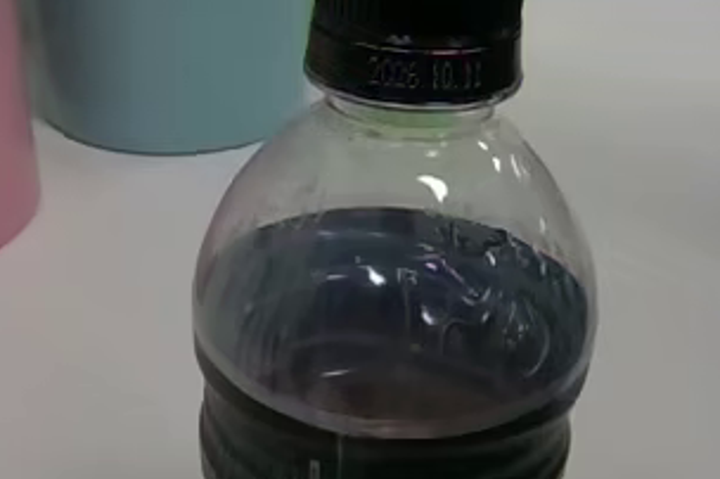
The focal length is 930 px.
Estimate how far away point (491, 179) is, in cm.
13.8
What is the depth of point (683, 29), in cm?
68.6
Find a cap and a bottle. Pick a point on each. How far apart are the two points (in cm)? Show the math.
Cap: at (396, 5), depth ~ 12.2 cm
Bottle: at (394, 342), depth ~ 13.4 cm
Difference in the image plane ~ 4.5 cm
Depth difference = 13.4 - 12.2 = 1.2 cm
Total distance = sqrt(difference in the image plane**2 + depth difference**2) = sqrt(4.5**2 + 1.2**2) = 4.7 cm
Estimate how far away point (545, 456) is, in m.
0.154
